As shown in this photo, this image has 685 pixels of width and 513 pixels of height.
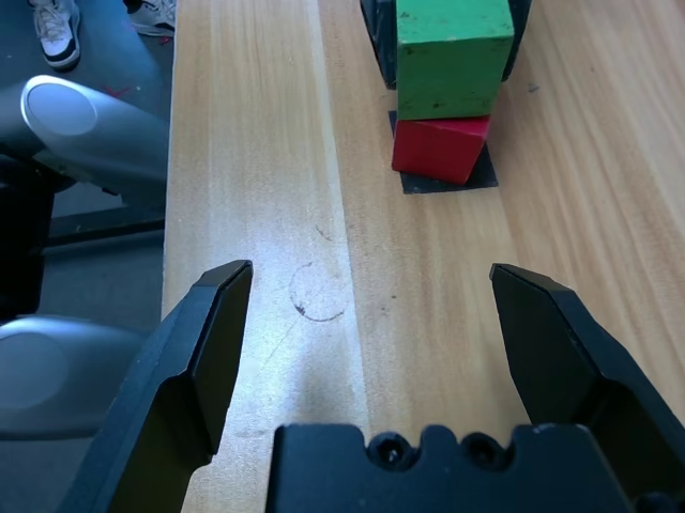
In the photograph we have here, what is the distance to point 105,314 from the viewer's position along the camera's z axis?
1012mm

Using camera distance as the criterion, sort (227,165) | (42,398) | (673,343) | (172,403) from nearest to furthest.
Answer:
(172,403) < (673,343) < (227,165) < (42,398)

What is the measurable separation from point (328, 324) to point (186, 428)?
0.380ft

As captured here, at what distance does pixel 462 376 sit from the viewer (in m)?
0.184

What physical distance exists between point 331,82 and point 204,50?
85 mm

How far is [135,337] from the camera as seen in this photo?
0.381 m

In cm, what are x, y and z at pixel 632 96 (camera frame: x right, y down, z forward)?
(16.8, -9.1, 23.6)

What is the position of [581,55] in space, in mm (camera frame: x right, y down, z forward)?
(148, -121, 250)

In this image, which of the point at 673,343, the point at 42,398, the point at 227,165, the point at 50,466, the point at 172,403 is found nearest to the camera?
the point at 172,403

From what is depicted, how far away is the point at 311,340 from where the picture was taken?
0.194 metres

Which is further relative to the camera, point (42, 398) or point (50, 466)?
point (50, 466)

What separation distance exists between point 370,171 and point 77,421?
0.294 meters

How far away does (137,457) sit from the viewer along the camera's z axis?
6.5 cm

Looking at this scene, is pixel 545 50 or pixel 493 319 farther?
pixel 545 50

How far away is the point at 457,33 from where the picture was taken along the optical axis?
156mm

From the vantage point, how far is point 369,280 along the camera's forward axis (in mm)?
203

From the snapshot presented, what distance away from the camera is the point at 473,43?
15.6 centimetres

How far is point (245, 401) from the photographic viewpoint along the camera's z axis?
185 mm

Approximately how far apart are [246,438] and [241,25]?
24.8 cm

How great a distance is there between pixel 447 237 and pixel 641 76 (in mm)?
158

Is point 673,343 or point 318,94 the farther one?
point 318,94

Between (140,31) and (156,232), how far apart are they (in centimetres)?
72.2

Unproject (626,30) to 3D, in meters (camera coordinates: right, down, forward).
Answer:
(0.178, -0.139, 0.255)
